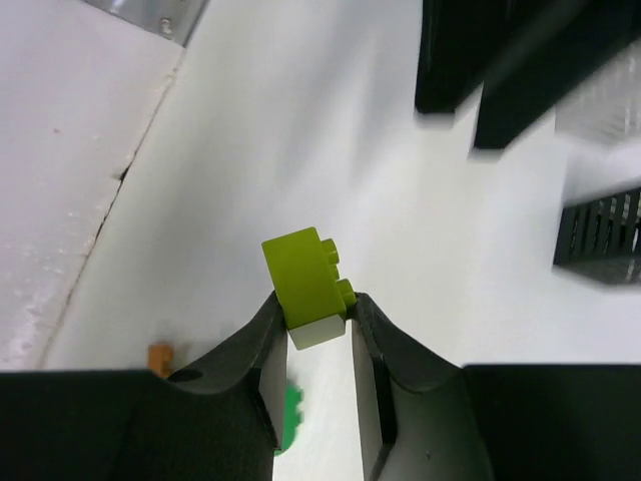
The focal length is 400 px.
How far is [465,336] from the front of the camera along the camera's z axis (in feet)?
1.197

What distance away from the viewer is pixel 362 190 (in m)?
0.360

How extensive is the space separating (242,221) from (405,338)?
0.250 meters

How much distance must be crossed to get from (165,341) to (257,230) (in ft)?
0.366

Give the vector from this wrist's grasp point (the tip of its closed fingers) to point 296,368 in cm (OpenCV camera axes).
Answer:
(-2.2, 7.9, 17.3)

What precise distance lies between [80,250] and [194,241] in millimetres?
82

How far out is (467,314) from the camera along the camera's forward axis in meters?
0.369

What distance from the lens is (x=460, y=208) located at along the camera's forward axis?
384 mm

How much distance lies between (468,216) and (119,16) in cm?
35.4

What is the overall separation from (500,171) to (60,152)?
395 millimetres

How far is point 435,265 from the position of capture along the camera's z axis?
14.47 inches

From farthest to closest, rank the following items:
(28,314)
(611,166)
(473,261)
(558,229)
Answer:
(611,166), (558,229), (473,261), (28,314)

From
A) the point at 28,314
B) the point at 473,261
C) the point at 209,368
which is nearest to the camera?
the point at 209,368

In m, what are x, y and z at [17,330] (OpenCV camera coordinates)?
(-0.218, 0.059, 0.273)

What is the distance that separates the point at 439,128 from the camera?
391 millimetres

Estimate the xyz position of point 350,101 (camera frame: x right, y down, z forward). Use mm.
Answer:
(21, -135, 370)

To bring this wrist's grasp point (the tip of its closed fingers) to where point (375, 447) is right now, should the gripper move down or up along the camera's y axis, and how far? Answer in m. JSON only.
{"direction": "down", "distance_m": 0.020}

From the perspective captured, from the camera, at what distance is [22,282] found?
278 millimetres

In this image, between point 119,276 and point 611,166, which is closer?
point 119,276

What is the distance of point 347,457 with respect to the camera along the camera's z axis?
0.322 meters

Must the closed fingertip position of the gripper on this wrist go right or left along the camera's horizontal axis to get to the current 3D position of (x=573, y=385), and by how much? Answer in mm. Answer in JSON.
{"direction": "right", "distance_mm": 24}

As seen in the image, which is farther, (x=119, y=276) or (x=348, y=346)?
(x=348, y=346)

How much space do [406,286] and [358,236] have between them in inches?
2.46

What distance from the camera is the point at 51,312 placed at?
0.280 meters

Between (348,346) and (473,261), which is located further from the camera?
(473,261)

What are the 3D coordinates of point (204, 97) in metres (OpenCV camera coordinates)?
(-0.105, -0.126, 0.335)

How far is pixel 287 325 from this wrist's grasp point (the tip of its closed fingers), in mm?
30
